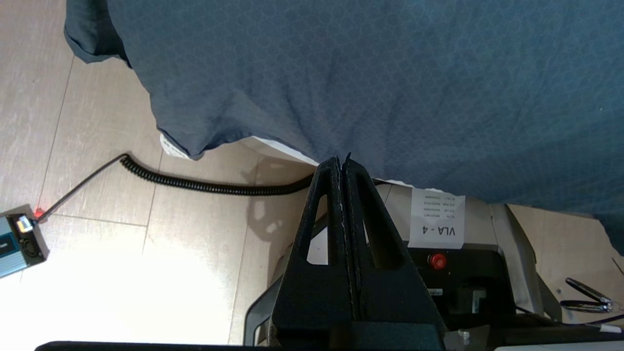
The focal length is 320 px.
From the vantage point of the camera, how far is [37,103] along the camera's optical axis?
23.98 inches

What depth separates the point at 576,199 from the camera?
0.368 meters

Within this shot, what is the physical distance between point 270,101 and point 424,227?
15.82 inches

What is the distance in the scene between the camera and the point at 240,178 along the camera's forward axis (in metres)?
0.704

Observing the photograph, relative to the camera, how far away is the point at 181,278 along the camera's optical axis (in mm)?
671

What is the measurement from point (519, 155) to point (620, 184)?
0.435 ft

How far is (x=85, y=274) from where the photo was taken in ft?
2.076

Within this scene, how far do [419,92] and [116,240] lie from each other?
666 millimetres

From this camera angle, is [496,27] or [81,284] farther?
[81,284]

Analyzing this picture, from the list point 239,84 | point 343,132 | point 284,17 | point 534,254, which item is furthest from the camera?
point 534,254

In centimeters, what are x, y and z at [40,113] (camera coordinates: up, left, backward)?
(13.5, 52.2, -60.5)

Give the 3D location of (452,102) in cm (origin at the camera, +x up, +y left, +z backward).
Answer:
(5.7, -10.0, -22.3)

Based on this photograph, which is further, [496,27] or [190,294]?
[190,294]

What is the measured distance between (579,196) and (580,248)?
2.257 feet

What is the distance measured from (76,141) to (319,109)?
2.020 ft

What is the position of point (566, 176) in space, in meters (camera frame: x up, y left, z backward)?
(0.006, -0.249, -0.305)

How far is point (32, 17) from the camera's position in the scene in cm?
59.5

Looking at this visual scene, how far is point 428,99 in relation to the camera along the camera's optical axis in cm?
21.9

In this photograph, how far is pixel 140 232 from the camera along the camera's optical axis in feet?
2.154

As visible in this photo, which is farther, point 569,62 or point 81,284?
point 81,284

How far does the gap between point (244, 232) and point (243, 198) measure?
75 millimetres

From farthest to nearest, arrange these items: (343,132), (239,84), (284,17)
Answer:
(343,132), (239,84), (284,17)

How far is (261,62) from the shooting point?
0.189 metres
